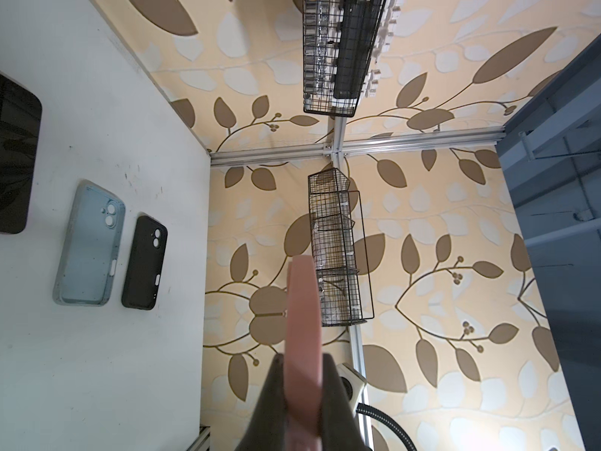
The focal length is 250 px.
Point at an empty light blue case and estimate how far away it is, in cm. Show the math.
Pixel: (90, 241)
Edge pixels: (65, 239), (118, 250)
Size in pixels = sqrt((118 - 65)**2 + (250 - 239)**2) = 54 px
Actual size ~ 7.3 cm
Depth = focal length * actual size / size in pixels = 250 * 7.3 / 54 = 33.8 cm
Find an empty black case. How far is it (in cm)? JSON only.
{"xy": [145, 263], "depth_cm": 45.1}
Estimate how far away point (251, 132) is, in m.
0.75
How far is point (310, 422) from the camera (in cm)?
6.3
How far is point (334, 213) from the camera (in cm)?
73.8
